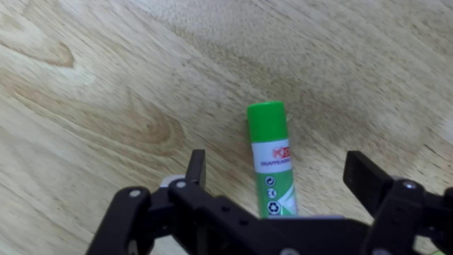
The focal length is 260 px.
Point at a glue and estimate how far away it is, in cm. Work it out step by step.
Location: (270, 155)
Edges: (253, 162), (291, 157)
Size in pixels = sqrt((291 - 253)^2 + (162 - 157)^2) = 38 px
True size: about 2.4 cm
Depth = focal length * true size / size in pixels = 260 * 2.4 / 38 = 16.4 cm
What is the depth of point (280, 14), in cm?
19.0
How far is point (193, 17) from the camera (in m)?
0.19
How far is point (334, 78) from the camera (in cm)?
19.3
